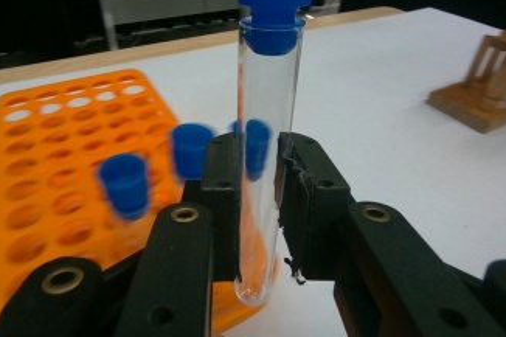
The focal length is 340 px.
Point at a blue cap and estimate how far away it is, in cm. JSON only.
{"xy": [121, 173], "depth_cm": 10.8}
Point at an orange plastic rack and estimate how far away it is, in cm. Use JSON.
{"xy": [69, 123], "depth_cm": 24.6}
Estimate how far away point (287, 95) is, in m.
0.072
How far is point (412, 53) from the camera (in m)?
0.483
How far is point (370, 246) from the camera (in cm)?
6.0
